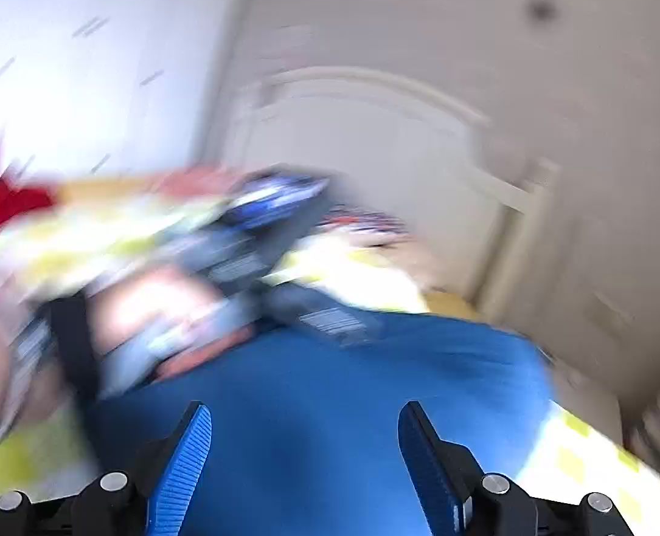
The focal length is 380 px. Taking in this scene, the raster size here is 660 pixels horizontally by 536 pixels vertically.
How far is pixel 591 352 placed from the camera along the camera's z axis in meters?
1.008

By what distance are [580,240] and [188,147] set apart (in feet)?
7.436

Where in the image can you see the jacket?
(331, 491)

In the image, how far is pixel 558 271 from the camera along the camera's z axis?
42.42 inches

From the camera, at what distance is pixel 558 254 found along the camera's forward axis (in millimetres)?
1075

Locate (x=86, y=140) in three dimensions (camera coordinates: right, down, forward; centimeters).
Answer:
(-141.1, -81.1, 179.4)

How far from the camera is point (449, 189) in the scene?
1.271 m

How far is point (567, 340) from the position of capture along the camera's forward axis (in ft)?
3.484

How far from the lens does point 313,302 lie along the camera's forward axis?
0.298 m

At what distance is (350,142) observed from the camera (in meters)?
1.520

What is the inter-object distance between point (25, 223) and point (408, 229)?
1208 mm

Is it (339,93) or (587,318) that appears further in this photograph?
(339,93)

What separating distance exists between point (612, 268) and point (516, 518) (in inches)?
49.31

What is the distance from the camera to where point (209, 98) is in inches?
87.78

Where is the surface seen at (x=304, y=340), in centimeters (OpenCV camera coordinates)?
(-1.8, 5.2, 26.6)

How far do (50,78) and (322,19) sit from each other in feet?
4.961

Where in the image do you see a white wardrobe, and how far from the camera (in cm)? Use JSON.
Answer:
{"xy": [76, 54], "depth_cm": 150.9}

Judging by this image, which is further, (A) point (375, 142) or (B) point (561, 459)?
(A) point (375, 142)

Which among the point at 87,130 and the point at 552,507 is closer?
the point at 552,507
